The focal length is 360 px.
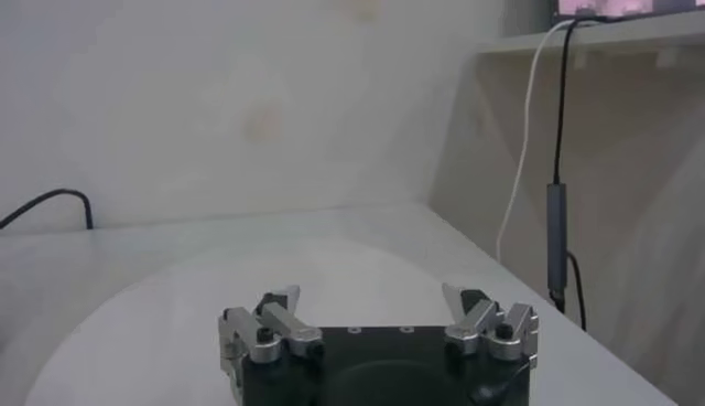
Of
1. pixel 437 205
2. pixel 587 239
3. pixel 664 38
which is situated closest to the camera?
pixel 664 38

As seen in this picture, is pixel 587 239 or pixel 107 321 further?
pixel 587 239

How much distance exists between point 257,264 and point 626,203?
75.7 cm

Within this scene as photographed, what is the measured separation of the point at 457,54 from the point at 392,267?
1.249 feet

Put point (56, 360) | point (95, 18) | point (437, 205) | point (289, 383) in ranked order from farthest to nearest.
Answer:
point (437, 205) > point (95, 18) > point (56, 360) > point (289, 383)

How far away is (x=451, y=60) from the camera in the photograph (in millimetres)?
575

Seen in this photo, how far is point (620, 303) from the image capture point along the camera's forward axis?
2.744 feet

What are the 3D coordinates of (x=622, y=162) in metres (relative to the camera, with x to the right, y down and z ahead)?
(0.530, -0.083, 0.711)

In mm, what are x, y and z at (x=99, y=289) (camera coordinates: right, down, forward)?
(-261, 86, 364)

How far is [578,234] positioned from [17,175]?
0.956 meters

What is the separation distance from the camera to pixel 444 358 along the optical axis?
142 mm

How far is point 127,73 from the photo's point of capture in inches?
18.54

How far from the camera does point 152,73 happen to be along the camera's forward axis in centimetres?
47.8

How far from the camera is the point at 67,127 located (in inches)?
18.54

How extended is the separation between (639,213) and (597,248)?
11.5 cm

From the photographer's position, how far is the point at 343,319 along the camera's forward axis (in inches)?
12.61

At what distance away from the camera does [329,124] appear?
556 mm

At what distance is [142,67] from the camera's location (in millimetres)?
474

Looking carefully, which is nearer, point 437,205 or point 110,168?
point 110,168

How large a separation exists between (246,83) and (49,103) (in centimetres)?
24.7

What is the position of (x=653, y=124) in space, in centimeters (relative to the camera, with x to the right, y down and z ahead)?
(58.1, -15.7, 69.9)

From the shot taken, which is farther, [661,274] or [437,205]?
[661,274]

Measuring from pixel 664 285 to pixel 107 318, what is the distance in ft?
3.609
